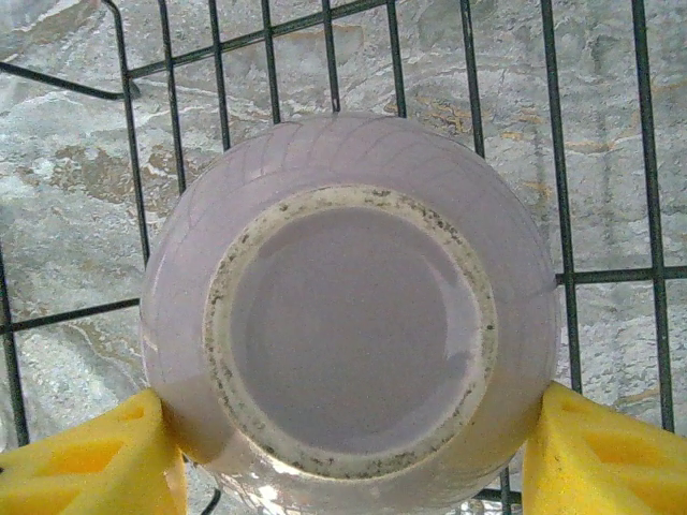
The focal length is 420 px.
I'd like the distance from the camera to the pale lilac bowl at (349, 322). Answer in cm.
7.1 cm
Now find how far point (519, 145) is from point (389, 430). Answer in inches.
5.3 in
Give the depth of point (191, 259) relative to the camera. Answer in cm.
7.5 cm
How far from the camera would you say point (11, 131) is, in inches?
10.0 in
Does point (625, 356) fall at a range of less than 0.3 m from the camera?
yes
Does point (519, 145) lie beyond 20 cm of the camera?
no
